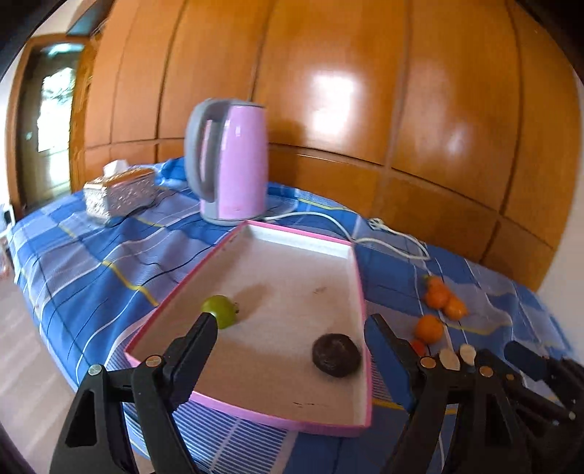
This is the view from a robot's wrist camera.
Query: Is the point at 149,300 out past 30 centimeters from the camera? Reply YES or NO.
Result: NO
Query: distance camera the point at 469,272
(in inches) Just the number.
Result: 16.5
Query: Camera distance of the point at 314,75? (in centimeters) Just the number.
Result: 43.3
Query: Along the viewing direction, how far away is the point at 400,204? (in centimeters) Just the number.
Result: 52.0
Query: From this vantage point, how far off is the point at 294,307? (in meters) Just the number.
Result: 0.251
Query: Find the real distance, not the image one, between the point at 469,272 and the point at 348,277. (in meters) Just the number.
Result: 0.370
